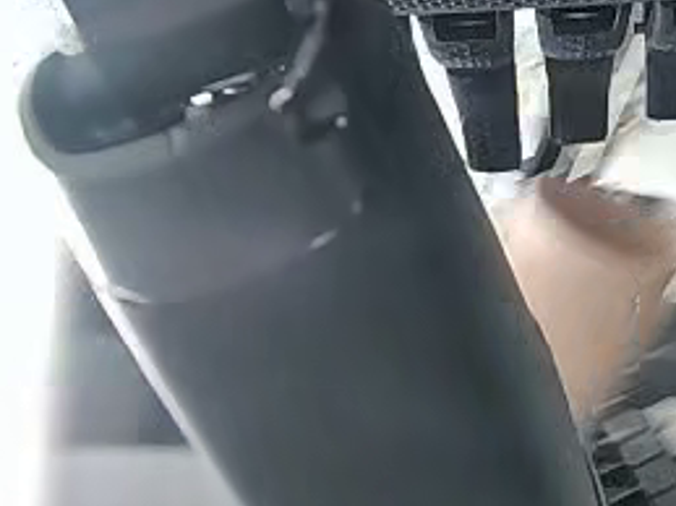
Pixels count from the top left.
From the lens, the surface at [489, 431] is about 7.9 cm away.
From the lens, the surface at [371, 447] is about 7.8 cm away.
From the lens, the surface at [371, 9] is about 6.5 cm away.
From the lens, the surface at [343, 241] is about 6.7 cm away.
